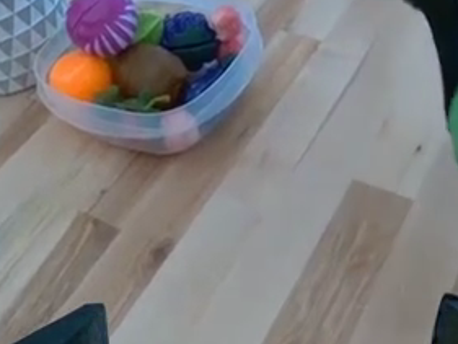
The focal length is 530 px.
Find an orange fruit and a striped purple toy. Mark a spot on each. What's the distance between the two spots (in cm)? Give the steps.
Orange fruit: at (80, 72), depth ≈ 41.7 cm
Striped purple toy: at (103, 8), depth ≈ 40.2 cm
Gap across the image ≈ 4.9 cm
Depth gap = 41.7 - 40.2 = 1.5 cm
Total distance = √(gap across the image² + depth gap²) = √(4.9² + 1.5²) = 5.1 cm
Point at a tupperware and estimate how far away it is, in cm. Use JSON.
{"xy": [160, 134], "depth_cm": 39.1}
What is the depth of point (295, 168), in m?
0.406
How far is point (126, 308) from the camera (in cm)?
34.9
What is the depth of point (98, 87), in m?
0.419
